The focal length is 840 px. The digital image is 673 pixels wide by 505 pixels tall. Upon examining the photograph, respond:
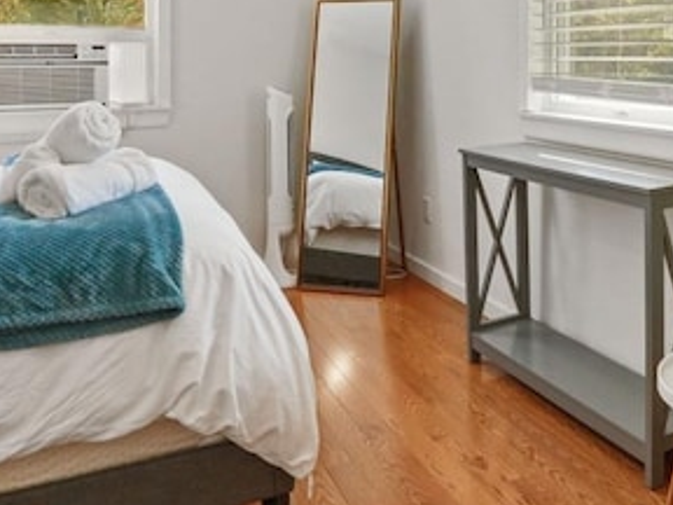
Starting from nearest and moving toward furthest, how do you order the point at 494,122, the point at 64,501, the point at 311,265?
the point at 64,501 → the point at 494,122 → the point at 311,265

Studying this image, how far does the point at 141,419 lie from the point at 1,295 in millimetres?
385

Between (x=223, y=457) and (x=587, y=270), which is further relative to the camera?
(x=587, y=270)

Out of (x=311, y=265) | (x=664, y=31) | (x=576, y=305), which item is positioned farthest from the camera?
(x=311, y=265)

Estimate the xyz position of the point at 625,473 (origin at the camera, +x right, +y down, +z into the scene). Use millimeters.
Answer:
(840, 645, 2354)

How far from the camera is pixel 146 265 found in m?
1.96

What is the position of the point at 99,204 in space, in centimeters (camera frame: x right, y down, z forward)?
(-58, -12, 225)

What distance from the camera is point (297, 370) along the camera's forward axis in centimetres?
206

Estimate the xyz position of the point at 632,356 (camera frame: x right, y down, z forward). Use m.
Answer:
(1.02, 0.36, 2.78)

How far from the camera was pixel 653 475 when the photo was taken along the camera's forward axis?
2241 millimetres

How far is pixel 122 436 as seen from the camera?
6.40ft

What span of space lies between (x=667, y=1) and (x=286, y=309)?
1.59 m

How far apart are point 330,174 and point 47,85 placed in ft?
4.73

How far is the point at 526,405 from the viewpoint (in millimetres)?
2870

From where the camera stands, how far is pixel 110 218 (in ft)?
6.85

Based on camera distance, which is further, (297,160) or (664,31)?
(297,160)

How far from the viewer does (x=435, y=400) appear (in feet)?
9.70

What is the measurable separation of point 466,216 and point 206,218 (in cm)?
132

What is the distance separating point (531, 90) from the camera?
11.0 ft

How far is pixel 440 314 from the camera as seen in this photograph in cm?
395

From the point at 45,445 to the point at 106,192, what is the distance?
693 millimetres

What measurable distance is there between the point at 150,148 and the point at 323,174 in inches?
34.7

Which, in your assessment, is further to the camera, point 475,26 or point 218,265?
point 475,26
